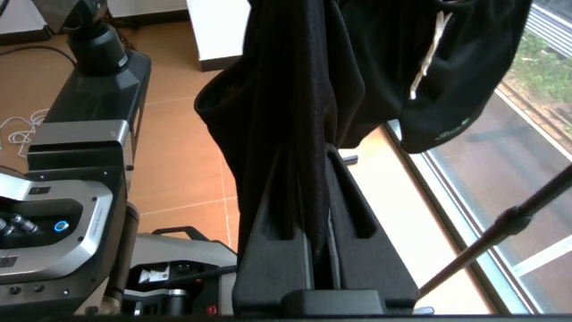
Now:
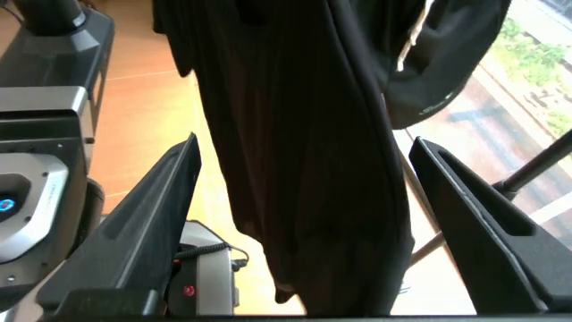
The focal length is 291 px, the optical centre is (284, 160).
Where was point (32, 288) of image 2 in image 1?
[83, 301]
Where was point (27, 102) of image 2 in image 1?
[79, 135]
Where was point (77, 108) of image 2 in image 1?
[120, 139]
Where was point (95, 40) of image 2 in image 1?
[135, 78]
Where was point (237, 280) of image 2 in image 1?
hidden
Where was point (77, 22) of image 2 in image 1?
[121, 63]
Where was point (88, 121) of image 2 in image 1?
[129, 150]
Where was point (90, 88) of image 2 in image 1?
[131, 121]
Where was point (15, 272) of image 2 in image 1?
[69, 286]
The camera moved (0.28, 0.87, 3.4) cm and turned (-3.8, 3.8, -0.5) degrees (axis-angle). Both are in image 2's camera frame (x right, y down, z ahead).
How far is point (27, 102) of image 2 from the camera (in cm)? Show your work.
Same point in image 1: (79, 135)
Lens distortion: too large to triangulate
Depth by eye ≈ 40.7 cm
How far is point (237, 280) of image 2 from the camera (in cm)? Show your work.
Same point in image 1: hidden, so can't triangulate
Depth by eye ≈ 108.3 cm
